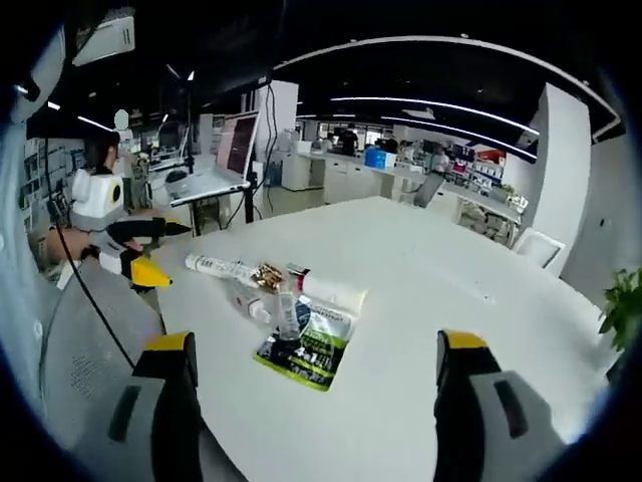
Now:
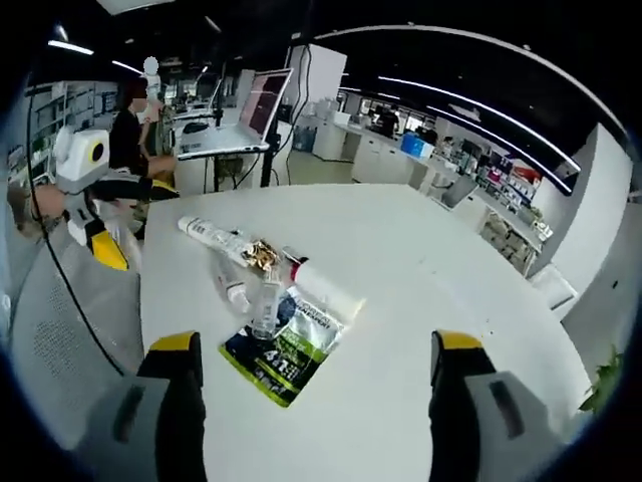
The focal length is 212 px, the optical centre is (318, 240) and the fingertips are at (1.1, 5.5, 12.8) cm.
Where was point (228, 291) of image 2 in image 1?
[249, 307]
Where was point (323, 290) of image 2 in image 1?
[329, 292]
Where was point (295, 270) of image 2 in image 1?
[301, 281]
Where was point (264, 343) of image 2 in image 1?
[292, 343]
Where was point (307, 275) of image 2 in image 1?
[312, 284]
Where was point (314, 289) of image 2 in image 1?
[321, 294]
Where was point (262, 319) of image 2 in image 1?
[286, 322]
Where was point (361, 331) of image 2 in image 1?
[372, 318]
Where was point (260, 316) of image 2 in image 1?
[283, 321]
